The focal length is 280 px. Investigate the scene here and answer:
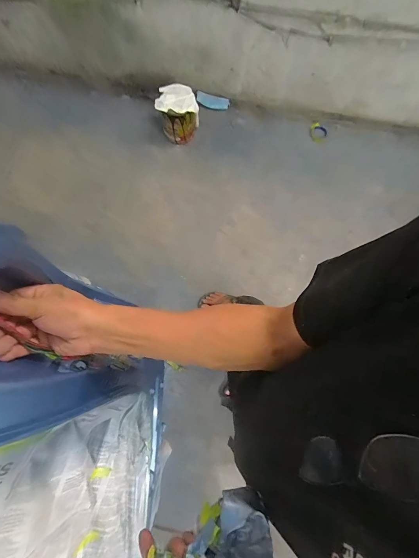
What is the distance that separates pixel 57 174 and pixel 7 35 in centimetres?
61.3

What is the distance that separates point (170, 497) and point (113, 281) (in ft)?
3.274

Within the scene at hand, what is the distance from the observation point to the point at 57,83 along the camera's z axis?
145.8cm

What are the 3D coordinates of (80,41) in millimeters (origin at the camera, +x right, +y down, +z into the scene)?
(-573, -1043, 1269)

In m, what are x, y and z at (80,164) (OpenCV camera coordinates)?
(-0.751, -0.661, 1.638)

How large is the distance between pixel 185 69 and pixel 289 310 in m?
1.346

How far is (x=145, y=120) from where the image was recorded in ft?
4.775

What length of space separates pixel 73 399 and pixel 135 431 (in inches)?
14.25

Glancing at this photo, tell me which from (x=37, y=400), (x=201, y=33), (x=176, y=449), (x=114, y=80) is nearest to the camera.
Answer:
(x=37, y=400)

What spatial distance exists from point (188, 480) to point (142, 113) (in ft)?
5.762

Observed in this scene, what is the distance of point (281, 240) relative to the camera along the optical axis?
138.1cm

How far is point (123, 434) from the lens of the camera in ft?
2.006

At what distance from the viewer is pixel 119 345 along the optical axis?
0.339 m

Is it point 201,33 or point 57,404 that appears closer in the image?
point 57,404

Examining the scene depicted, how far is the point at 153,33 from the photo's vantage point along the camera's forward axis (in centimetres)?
117.7

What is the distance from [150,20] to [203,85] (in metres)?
0.310

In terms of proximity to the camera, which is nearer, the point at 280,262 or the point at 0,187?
the point at 280,262

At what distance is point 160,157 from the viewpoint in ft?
5.029

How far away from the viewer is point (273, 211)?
1.367 meters

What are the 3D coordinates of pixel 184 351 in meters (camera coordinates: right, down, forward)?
(-0.032, 0.093, 0.357)

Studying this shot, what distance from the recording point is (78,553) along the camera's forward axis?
21.03 inches

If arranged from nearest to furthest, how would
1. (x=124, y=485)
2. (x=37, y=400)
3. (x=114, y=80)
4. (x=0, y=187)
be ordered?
(x=37, y=400), (x=124, y=485), (x=114, y=80), (x=0, y=187)

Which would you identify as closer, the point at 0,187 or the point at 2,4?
the point at 2,4
